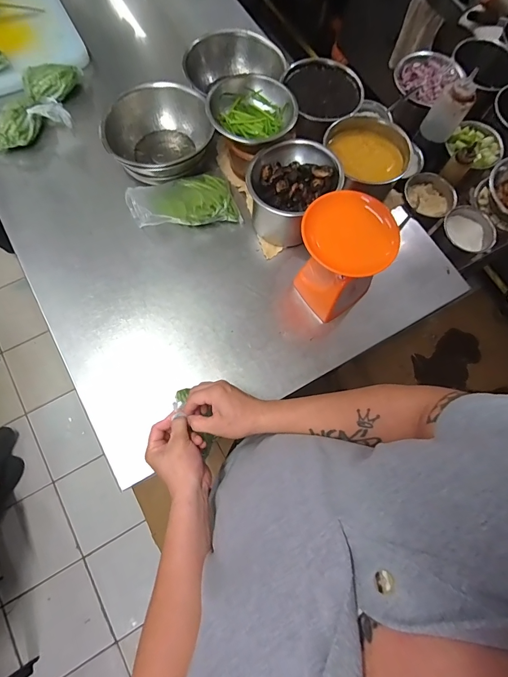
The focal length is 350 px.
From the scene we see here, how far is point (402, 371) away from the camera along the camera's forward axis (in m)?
1.523

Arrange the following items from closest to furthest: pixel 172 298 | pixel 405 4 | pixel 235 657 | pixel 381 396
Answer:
1. pixel 235 657
2. pixel 381 396
3. pixel 172 298
4. pixel 405 4

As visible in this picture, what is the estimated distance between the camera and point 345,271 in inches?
21.72

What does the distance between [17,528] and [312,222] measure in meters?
1.500

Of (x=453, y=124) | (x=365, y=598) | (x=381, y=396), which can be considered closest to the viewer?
(x=365, y=598)

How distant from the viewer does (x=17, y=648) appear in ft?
3.727

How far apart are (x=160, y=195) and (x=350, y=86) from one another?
47.1 centimetres

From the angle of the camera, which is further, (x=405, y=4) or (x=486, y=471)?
(x=405, y=4)

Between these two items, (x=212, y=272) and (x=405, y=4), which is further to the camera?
(x=405, y=4)

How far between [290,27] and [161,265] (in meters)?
2.034

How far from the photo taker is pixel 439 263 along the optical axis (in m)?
0.759

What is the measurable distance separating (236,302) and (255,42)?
0.601 m

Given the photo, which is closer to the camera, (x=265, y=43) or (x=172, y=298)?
(x=172, y=298)

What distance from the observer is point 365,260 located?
1.798 ft

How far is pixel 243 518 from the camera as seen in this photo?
13.89 inches

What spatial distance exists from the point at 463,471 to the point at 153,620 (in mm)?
365

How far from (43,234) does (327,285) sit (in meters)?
0.598

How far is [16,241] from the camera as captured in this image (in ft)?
2.387

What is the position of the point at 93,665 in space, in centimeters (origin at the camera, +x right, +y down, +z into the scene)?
(-56.9, 115.4, 119.0)

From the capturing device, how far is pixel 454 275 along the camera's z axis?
2.474 ft

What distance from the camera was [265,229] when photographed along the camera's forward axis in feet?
2.418

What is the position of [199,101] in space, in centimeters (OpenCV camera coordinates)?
(-11.6, -49.4, 74.8)

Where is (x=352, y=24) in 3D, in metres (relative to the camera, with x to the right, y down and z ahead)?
(0.407, -1.303, 1.514)
